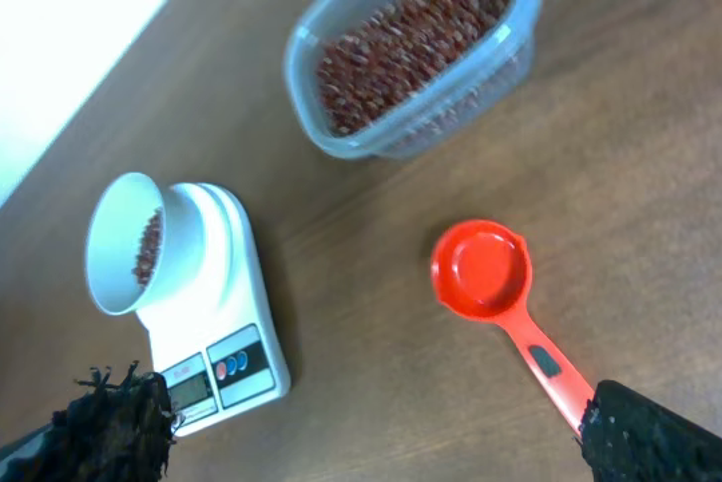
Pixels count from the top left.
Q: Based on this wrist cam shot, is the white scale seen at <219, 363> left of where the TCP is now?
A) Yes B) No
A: A) Yes
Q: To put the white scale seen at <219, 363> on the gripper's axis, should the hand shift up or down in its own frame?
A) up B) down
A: B) down
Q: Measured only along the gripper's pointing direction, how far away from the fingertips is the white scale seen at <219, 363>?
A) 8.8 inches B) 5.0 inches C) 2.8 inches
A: A) 8.8 inches
